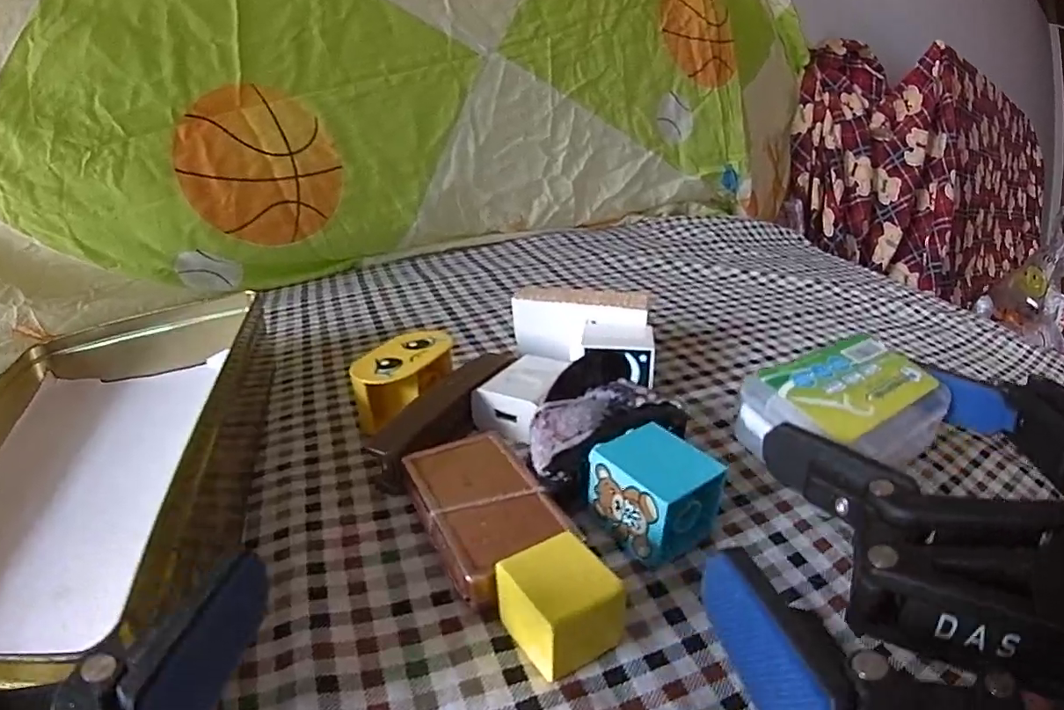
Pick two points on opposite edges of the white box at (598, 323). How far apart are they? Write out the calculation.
Real size ≈ 7.4 cm
Edges: (514, 322), (646, 325)
Size in the image = √((646 - 514)² + (325 - 322)²) = 132 px
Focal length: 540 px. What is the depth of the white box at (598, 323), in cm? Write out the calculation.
Distance = focal length · real size / size in the image = 540 · 7.4 / 132 = 30.3 cm
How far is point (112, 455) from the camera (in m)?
0.244
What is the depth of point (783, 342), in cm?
31.9
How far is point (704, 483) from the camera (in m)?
0.162
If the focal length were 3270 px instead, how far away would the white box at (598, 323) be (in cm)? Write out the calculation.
Distance = focal length · real size / size in the image = 3270 · 7.4 / 132 = 183.3 cm
